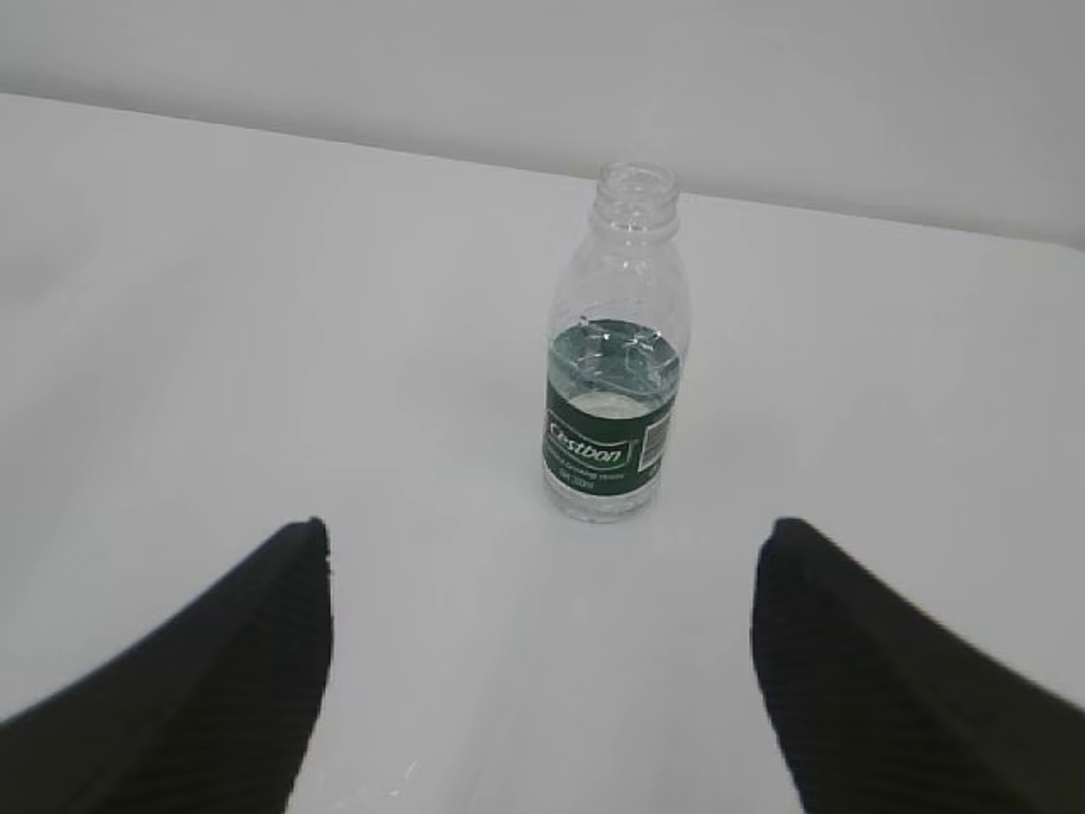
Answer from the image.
**Would a 10 centimetres slot accommodate the bottle at x=614, y=350 widthwise?**
Yes

**Depth to the bottle at x=614, y=350, please. (Unit: centimeters)**
32

